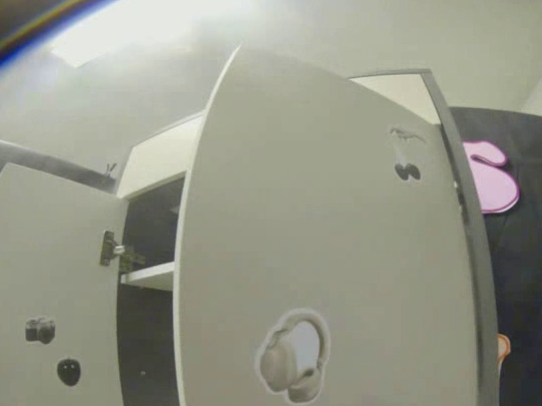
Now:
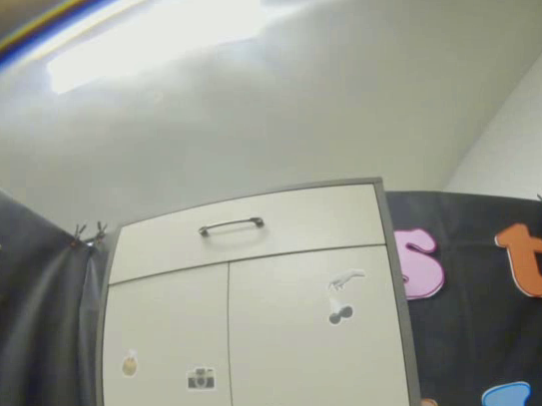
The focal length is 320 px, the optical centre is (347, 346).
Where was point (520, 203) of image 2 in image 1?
out of view
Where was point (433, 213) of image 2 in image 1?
[502, 129]
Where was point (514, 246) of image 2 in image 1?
out of view
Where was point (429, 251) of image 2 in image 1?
[499, 165]
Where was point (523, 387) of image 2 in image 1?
out of view
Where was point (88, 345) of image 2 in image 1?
hidden
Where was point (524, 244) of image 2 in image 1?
out of view
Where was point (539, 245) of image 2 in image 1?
out of view
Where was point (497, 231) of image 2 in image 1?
out of view
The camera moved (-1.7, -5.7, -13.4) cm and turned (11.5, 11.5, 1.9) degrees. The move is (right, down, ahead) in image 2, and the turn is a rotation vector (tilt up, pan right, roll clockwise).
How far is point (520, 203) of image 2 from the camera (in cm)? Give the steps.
Match in image 1: out of view, so can't triangulate
Estimated depth: about 94.3 cm
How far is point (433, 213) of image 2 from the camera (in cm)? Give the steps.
Match in image 1: (502, 129)
Lens distortion: too large to triangulate
Estimated depth: about 92.2 cm
